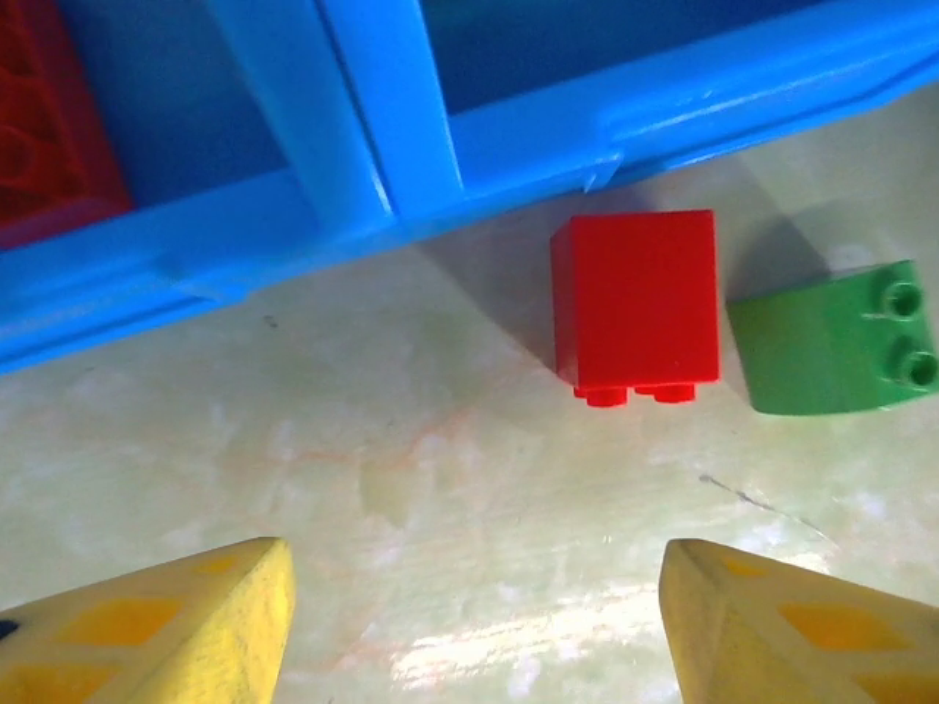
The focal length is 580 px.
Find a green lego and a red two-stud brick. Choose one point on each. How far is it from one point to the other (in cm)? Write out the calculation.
Green lego: pixel (837, 345), depth ≈ 13.3 cm
Red two-stud brick: pixel (634, 277), depth ≈ 12.6 cm
Offset across the image ≈ 5.1 cm
Depth offset = 13.3 − 12.6 = 0.7 cm
Total distance = √(offset across the image² + depth offset²) = √(5.1² + 0.7²) = 5.1 cm
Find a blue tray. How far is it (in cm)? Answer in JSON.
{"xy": [295, 138], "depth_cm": 8.0}
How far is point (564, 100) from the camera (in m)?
0.101
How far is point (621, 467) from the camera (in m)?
0.159
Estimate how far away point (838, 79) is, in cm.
10.4
